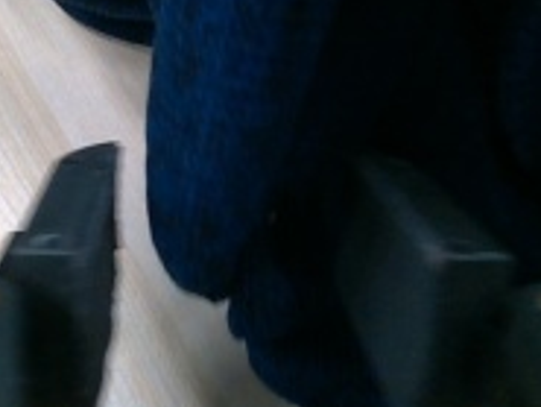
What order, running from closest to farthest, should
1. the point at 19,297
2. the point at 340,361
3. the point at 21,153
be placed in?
1. the point at 19,297
2. the point at 340,361
3. the point at 21,153

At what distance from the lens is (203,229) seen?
92 mm

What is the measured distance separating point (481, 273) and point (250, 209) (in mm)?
31

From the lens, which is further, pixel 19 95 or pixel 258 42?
pixel 19 95

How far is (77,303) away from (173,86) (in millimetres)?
32

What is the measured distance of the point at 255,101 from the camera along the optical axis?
0.261 ft

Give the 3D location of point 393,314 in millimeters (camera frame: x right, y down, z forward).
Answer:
(14, 13, 82)

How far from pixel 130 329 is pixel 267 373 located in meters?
0.030

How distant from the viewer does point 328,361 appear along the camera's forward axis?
111 mm

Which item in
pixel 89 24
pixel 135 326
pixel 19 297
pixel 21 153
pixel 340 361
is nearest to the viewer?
pixel 19 297

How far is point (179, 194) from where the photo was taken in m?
0.090

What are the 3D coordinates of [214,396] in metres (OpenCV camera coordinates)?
(-0.011, 0.037, 0.127)

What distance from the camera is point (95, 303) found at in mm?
74

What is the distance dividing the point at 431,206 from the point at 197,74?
0.108 ft

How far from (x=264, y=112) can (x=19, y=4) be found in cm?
13.3

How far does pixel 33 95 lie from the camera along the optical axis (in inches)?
6.37

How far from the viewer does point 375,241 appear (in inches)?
3.32

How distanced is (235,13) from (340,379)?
69 millimetres

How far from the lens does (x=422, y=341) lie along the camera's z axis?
0.077m

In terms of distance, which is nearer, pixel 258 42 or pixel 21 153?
pixel 258 42

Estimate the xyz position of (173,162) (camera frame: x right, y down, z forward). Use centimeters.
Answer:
(-1.4, -0.6, 8.9)

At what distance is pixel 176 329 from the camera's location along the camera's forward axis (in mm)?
133

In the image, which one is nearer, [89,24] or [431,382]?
[431,382]
